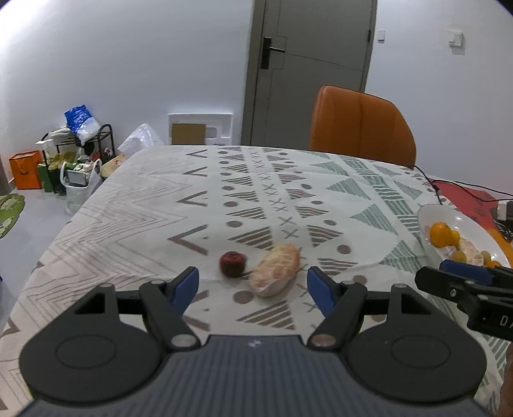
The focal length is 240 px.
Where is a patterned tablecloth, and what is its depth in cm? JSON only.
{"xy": [199, 205], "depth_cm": 30.5}
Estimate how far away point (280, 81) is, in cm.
145.2
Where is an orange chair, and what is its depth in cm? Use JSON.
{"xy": [362, 125], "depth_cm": 76.3}
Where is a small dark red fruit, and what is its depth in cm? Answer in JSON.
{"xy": [232, 263], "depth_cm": 21.6}
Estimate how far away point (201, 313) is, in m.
0.186
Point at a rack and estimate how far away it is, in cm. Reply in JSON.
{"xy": [108, 133], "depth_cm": 142.6}
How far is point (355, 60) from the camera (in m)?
1.364
